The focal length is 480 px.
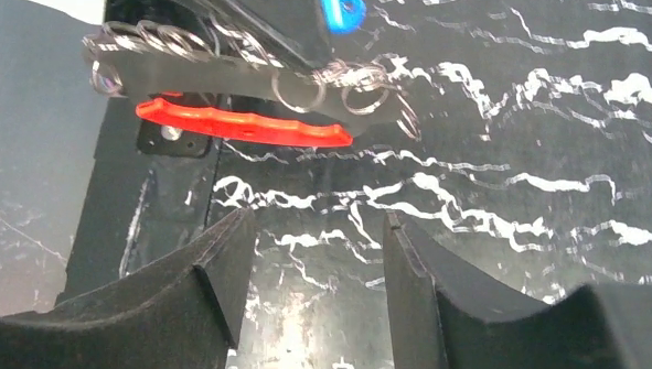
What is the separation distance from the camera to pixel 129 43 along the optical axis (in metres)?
0.196

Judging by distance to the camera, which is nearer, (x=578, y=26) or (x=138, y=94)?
(x=138, y=94)

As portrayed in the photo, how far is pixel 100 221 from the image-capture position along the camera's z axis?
17.24 inches

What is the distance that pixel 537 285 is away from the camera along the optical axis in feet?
1.197

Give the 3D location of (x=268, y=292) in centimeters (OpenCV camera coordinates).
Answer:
(-4.7, 8.8, 39.7)

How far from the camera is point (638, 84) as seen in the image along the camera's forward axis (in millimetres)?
394

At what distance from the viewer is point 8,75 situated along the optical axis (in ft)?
1.652

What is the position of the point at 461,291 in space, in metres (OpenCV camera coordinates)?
(0.023, 0.018, 0.082)

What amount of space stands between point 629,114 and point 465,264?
0.375 m

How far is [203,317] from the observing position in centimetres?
9.4

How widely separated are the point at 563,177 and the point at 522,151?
38 mm

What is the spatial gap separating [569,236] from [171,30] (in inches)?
12.83

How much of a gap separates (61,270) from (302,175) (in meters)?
0.230

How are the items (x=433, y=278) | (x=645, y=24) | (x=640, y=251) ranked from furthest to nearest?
1. (x=645, y=24)
2. (x=640, y=251)
3. (x=433, y=278)

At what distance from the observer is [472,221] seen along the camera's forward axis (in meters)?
0.386

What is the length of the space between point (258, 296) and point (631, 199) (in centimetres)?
30.9

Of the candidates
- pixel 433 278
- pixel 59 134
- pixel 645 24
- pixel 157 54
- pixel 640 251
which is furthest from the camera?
pixel 59 134

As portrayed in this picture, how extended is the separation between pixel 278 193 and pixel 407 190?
0.365 ft

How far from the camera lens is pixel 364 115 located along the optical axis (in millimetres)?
207

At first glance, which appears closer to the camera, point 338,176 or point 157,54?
point 157,54

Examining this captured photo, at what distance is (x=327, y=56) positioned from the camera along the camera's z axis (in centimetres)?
18.5

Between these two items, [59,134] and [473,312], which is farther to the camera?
[59,134]

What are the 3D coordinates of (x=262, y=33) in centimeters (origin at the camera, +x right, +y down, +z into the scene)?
(-2.4, -5.7, 17.8)
